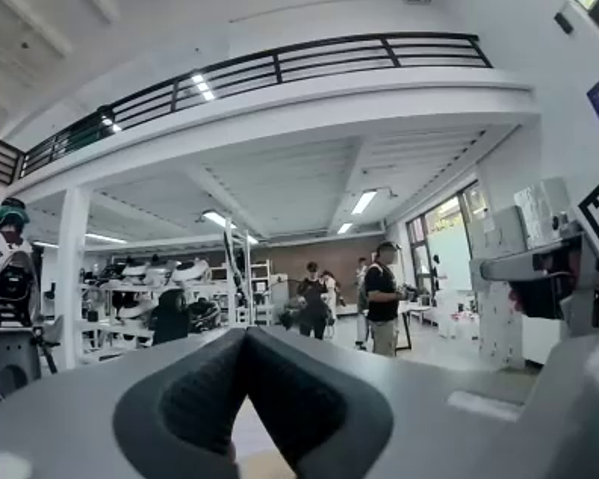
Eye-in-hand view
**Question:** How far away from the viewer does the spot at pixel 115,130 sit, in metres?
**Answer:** 2.094

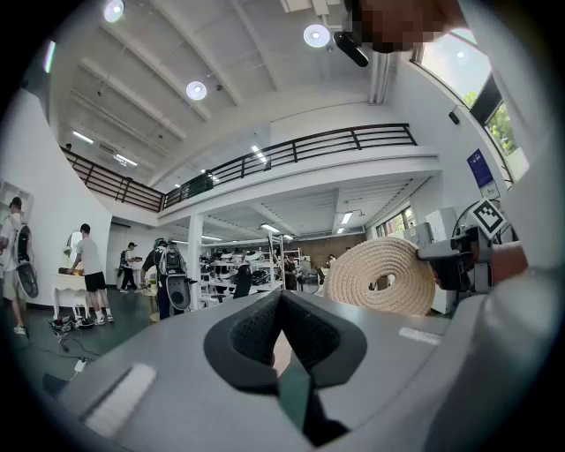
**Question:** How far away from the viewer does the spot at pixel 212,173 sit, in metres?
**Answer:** 3.311

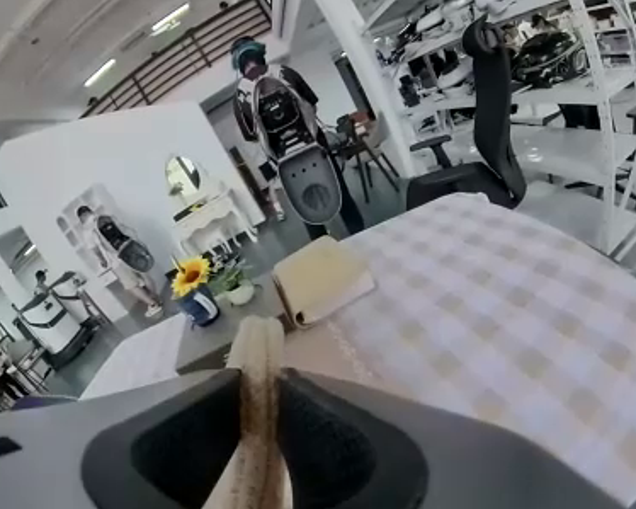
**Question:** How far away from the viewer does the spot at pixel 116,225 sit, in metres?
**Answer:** 2.311

